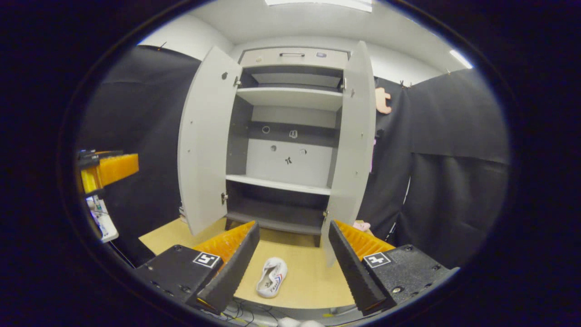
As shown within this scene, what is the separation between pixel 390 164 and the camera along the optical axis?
0.947 m

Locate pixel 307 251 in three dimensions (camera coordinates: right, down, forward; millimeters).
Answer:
(71, 430, 550)

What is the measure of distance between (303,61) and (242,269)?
2.445ft

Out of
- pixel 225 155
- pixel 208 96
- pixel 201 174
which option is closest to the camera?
pixel 208 96

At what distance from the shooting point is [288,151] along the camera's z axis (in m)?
0.816

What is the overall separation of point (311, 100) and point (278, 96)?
0.511 ft

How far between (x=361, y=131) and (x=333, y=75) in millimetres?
481

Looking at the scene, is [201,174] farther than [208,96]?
Yes

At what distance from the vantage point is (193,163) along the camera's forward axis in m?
0.371

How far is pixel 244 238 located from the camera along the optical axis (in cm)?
10.6

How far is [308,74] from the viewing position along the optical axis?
1.945 ft

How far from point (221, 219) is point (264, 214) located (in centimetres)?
30.2

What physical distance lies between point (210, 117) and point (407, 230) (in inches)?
58.67

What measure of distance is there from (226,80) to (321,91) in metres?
0.384

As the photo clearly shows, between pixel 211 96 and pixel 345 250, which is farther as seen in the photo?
pixel 211 96

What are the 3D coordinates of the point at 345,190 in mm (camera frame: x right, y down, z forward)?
(145, 72, 373)

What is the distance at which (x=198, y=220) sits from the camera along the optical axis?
0.406 meters

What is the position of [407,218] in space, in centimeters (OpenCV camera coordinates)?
(94.4, 47.8, 83.8)

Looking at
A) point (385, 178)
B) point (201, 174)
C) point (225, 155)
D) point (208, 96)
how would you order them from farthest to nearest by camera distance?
point (385, 178) → point (225, 155) → point (201, 174) → point (208, 96)

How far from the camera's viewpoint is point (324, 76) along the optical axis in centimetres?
58.3

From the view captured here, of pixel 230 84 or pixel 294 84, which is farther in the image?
pixel 294 84

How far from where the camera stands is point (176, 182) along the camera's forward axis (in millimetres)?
859

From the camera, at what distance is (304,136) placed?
31.21 inches
